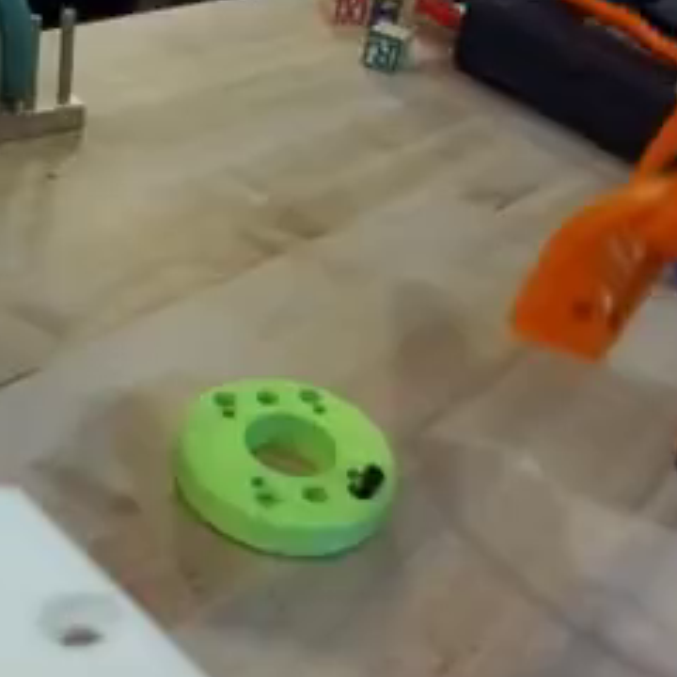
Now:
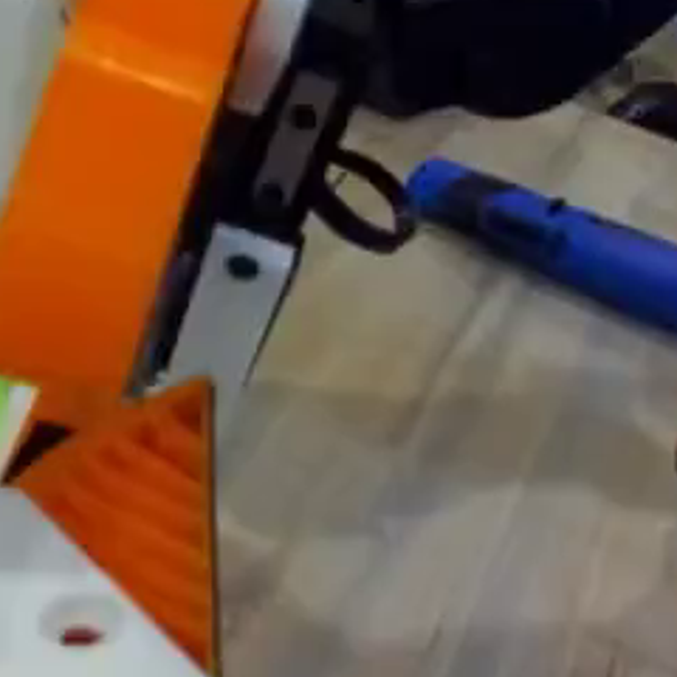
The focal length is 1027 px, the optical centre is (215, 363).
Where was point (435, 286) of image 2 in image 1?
out of view
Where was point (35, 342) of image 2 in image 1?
moved
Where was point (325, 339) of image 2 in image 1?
[569, 395]
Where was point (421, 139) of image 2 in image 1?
out of view
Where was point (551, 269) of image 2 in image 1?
out of view
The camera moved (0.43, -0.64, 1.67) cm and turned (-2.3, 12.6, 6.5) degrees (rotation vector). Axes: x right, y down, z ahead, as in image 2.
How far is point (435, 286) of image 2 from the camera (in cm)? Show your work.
Match in image 1: out of view, so can't triangulate
Estimated depth ≈ 58.7 cm
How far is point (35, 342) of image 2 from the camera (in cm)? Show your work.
Match in image 1: it moved, so can't triangulate
Estimated depth ≈ 11.4 cm
